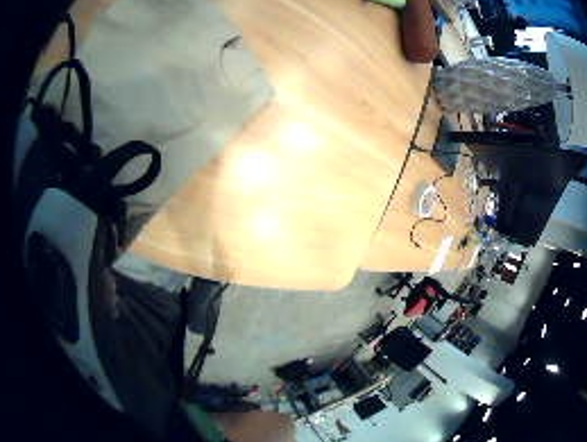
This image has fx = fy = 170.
camera to the surface at column 386, row 119 distance pls about 27.7 cm
When you look at this photo, can you tell me which of the two, the surface at column 234, row 175 or the surface at column 316, row 187, is positioned farther away from the camera that took it? the surface at column 316, row 187
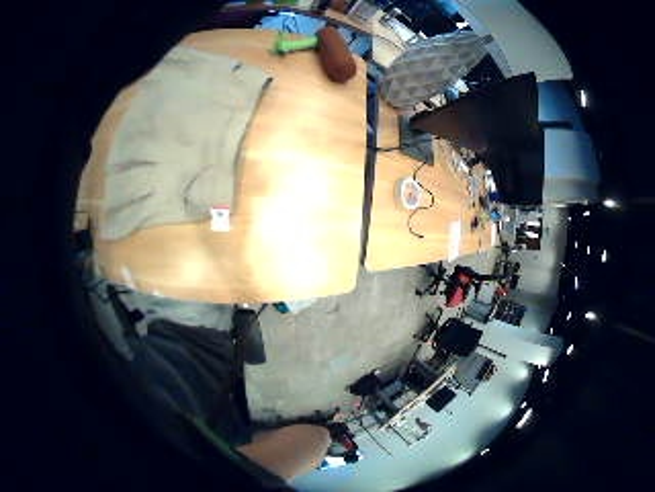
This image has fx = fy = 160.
camera to the surface at column 293, row 146 distance pls about 31.2 cm
When you look at this photo, can you tell me which of the two, the surface at column 293, row 353 or the surface at column 193, row 298, is positioned farther away from the camera that took it? the surface at column 293, row 353
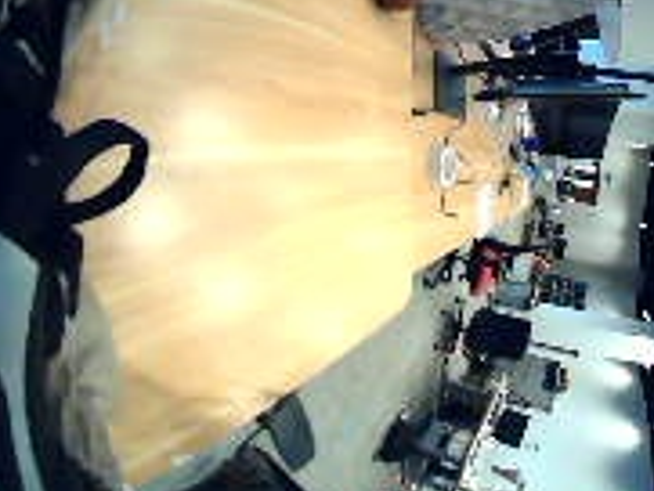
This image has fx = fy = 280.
camera to the surface at column 287, row 131 distance pls about 33.3 cm
When you look at this photo, can you tell me which of the two, the surface at column 175, row 348 or the surface at column 511, row 30, is positioned farther away from the camera that took it? the surface at column 511, row 30
